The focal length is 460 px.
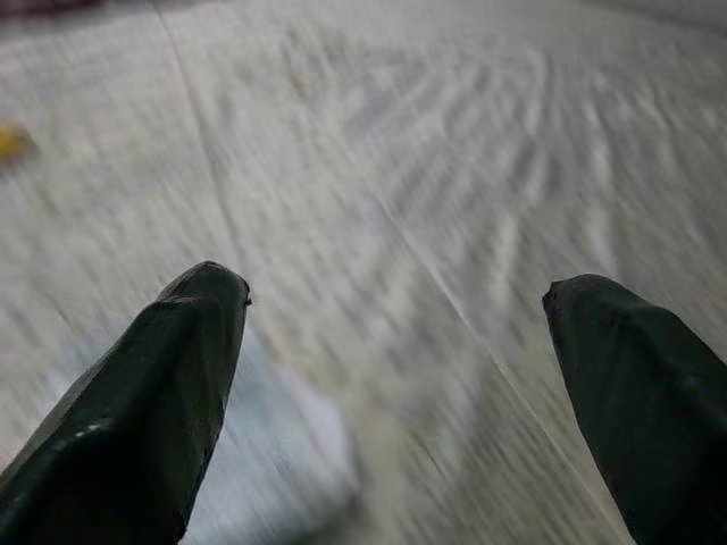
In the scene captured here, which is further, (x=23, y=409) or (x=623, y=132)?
(x=623, y=132)

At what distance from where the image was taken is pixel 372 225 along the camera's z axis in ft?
0.94

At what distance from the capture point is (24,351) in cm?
18.8

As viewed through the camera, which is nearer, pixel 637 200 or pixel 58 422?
pixel 58 422

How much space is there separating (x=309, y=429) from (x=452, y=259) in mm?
140

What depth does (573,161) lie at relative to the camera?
408 mm

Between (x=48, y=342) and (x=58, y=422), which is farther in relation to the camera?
(x=48, y=342)

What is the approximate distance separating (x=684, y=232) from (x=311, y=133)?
0.29 metres

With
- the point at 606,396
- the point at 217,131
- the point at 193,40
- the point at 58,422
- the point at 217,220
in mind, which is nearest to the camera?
the point at 58,422

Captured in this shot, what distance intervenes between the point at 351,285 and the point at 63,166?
195 millimetres

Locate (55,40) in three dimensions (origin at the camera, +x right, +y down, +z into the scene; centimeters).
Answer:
(-27.9, -20.9, 42.5)

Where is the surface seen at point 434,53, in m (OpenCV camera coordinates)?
(0.091, -0.269, 0.576)

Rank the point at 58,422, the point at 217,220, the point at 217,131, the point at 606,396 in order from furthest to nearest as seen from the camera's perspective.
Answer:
the point at 217,131 → the point at 217,220 → the point at 606,396 → the point at 58,422

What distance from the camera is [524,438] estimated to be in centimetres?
19.3

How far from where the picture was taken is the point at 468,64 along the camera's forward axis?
0.57 m

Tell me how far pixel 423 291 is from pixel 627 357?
0.585ft

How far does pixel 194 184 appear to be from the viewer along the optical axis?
0.952 feet

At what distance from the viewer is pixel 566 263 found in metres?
0.29

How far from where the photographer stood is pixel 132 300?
0.707 ft

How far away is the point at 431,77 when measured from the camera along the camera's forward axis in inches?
20.06

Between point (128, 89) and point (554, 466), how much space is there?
397 mm

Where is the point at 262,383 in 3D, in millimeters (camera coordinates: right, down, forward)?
(-40, 47, 190)

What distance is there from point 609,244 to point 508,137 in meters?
0.15
